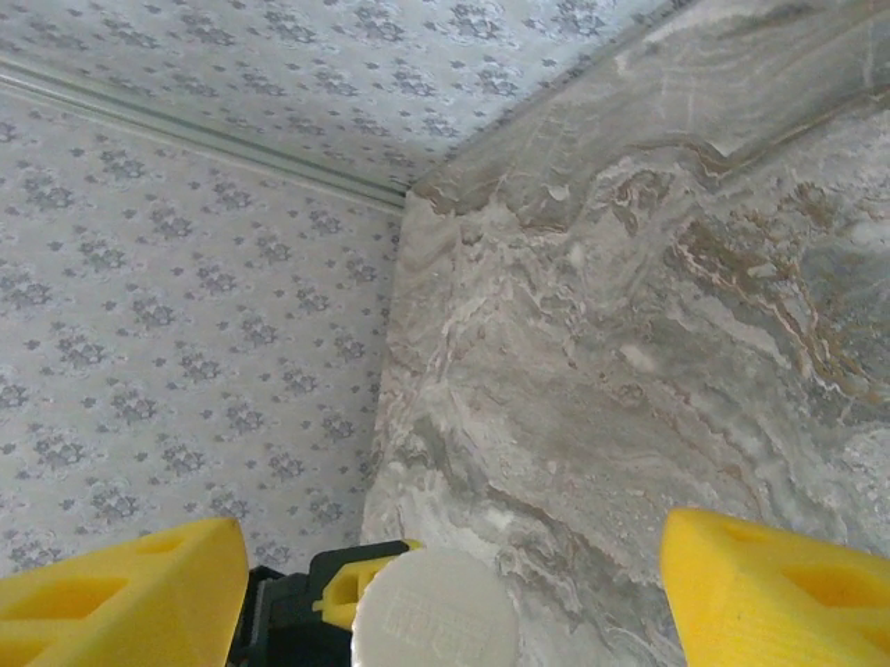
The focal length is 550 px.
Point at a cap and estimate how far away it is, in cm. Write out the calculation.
Location: (434, 612)
Endpoints: (358, 607), (511, 607)
Apparent size = 511 - 358 = 153 px
Actual size ≈ 3.8 cm
Depth = focal length * actual size / apparent size = 550 * 3.8 / 153 = 13.7 cm
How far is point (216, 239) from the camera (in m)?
0.711
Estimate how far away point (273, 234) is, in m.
0.749
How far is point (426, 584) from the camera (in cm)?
13.9
